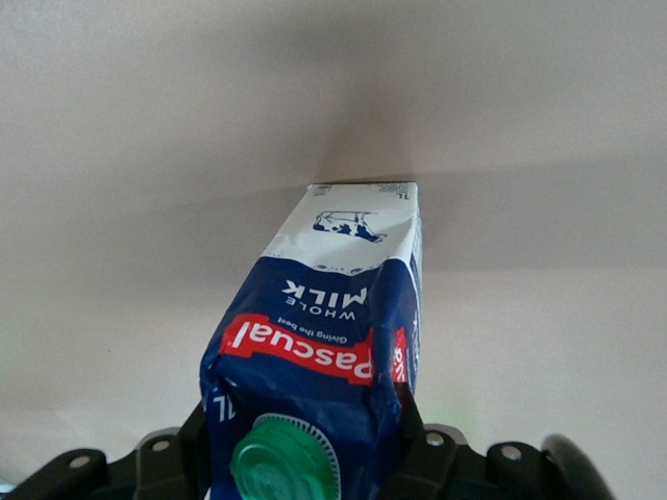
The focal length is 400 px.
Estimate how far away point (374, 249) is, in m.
0.18
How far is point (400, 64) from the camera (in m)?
0.23
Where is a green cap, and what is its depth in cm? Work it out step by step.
Pixel: (278, 460)
Edge pixels: (232, 459), (326, 459)
Apparent size = 326 - 232 = 94 px
True size ≈ 2.7 cm
Distance from the camera = focal length × true size / apparent size = 400 × 2.7 / 94 = 11.5 cm
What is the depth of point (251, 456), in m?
0.11
